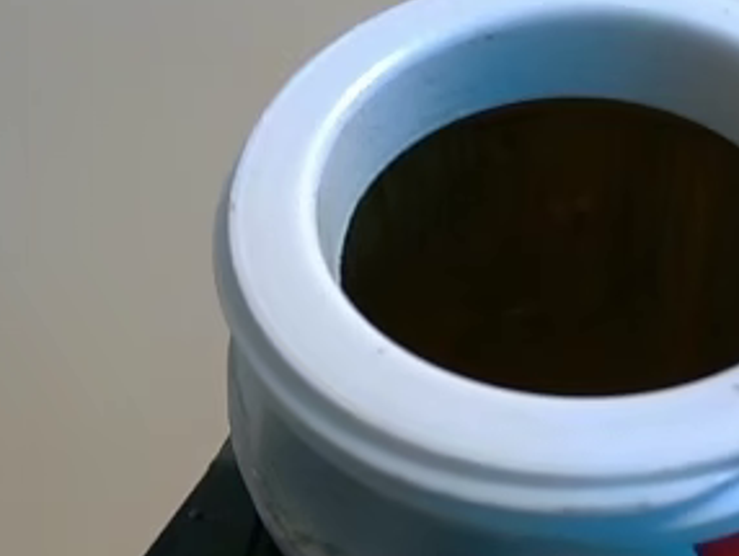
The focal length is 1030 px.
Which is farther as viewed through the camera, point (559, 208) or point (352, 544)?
point (559, 208)

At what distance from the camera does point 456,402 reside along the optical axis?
6.3cm

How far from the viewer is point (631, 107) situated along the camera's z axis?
90 mm

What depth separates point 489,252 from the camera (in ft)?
0.332

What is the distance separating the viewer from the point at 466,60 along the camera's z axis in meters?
0.087

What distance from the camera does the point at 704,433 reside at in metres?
0.060

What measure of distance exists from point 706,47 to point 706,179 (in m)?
0.013

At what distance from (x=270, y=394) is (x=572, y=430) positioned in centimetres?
2.1

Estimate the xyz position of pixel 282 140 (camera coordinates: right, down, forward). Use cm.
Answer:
(-0.6, -1.0, 8.0)

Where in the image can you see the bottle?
[582,378]

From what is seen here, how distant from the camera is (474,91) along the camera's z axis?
0.293 ft

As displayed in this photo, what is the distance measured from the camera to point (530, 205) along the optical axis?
0.099 metres

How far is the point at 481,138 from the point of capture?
0.093 m

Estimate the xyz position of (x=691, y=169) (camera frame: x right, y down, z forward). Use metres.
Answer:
(0.029, -0.010, 0.091)

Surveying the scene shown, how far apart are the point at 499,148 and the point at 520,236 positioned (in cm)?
1.1

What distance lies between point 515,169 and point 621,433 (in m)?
0.040
